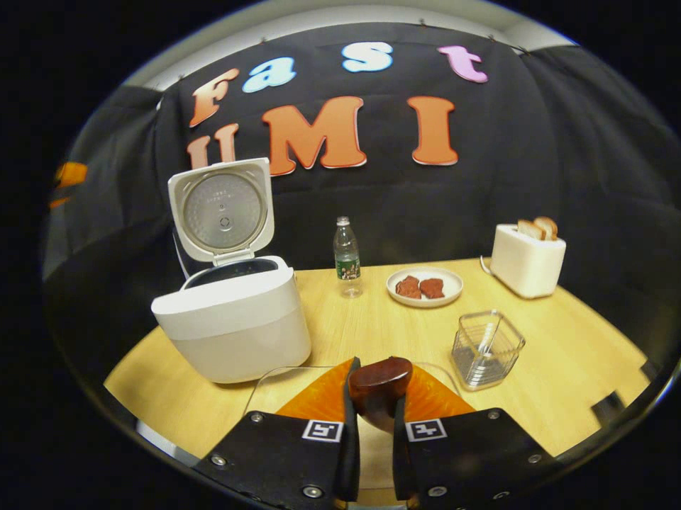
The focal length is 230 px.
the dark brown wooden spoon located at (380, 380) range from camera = 0.079 m.
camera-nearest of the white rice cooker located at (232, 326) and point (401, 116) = The white rice cooker located at (232, 326).
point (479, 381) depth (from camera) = 0.234 m.
